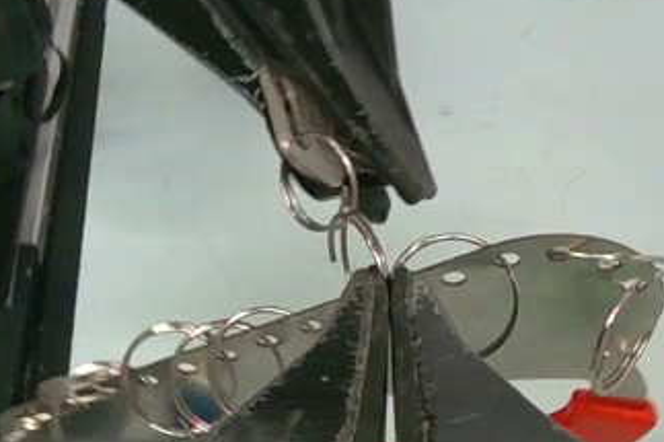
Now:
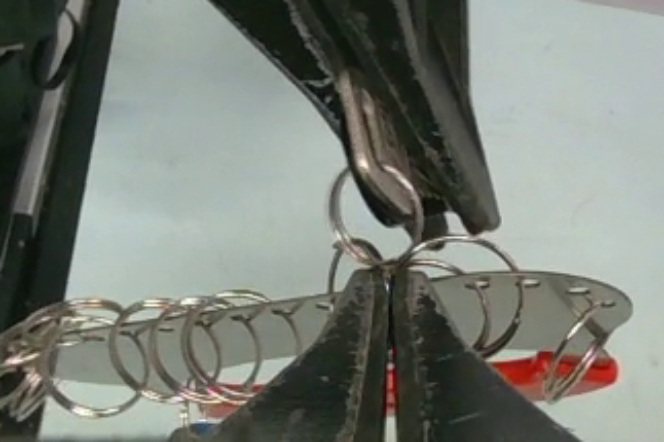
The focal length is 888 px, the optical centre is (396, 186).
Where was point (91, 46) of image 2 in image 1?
[81, 77]
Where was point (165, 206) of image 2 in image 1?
[164, 223]
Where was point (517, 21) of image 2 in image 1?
[492, 12]
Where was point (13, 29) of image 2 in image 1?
out of view
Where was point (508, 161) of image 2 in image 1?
[494, 149]
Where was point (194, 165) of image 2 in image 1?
[188, 182]
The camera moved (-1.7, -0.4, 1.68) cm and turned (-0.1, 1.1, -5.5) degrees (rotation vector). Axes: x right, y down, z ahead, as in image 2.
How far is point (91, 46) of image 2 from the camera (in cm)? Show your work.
Match in image 1: (81, 77)
Lens distortion: small
With the camera's turn undone = (81, 77) rotated by (0.1, -1.1, 5.5) degrees = (74, 44)
Parallax in x = 74 - 91 = -17 px
Pixels from centre = 74 - 396 = -322 px
Depth = (focal length * move right - pixels from centre * move ahead) / parallax = (888 * (-1.7) - (-322) * 1.68) / (-17) = (-1509.6 - (-540.96)) / (-17) = -968.64 / (-17) = 57.0 cm
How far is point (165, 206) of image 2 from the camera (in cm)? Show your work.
Match in image 1: (164, 223)
Lens distortion: small
With the camera's turn undone = (164, 223) rotated by (0.1, -1.1, 5.5) degrees = (143, 198)
Parallax in x = 143 - 165 = -22 px
Pixels from centre = 143 - 396 = -253 px
Depth = (focal length * move right - pixels from centre * move ahead) / parallax = (888 * (-1.7) - (-253) * 1.68) / (-22) = (-1509.6 - (-425.04)) / (-22) = -1084.56 / (-22) = 49.3 cm
